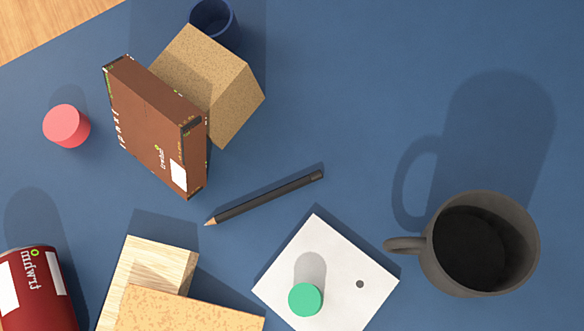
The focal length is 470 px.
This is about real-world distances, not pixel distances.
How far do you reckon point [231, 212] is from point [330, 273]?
13 cm
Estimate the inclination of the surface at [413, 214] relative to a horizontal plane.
0 degrees
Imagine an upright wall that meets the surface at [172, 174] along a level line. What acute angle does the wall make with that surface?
27 degrees
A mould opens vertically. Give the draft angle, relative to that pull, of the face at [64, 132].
90 degrees
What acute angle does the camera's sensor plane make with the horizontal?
19 degrees
